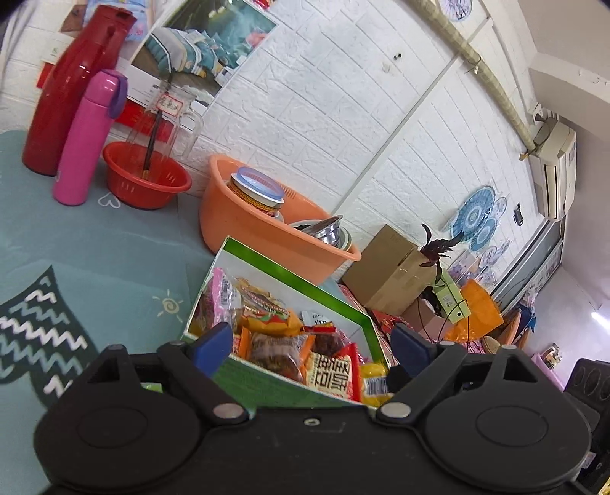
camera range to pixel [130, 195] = 14.8 inches.
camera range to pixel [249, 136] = 21.8 inches.
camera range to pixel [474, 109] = 28.8 inches.
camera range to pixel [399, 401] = 2.5 inches.
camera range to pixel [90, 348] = 7.5 inches.
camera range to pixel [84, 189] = 11.8 inches.
